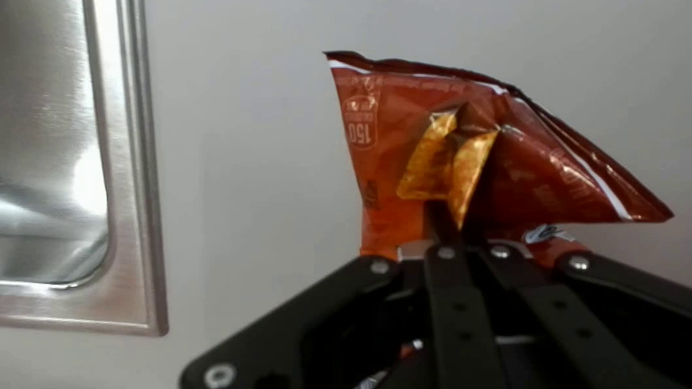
I want to know how far the surface at (x=506, y=128) is from the camera. Give it in mm. Depth: 143 mm.
I want to know how far the surface at (x=359, y=293) is from the camera. Give it in mm. Depth: 110 mm.
I want to know how far the surface at (x=182, y=225) is from the camera. Give it in mm. Depth: 318 mm.
